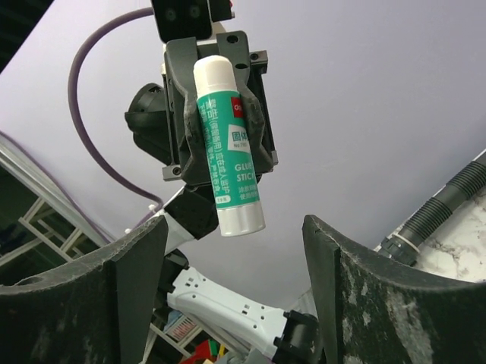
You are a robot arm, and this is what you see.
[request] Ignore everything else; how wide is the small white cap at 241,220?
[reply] 1.1 centimetres
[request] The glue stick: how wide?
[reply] 1.8 centimetres
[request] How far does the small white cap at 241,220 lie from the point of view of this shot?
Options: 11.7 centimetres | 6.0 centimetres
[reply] 11.7 centimetres
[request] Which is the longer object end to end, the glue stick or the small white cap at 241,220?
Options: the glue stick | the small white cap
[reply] the glue stick
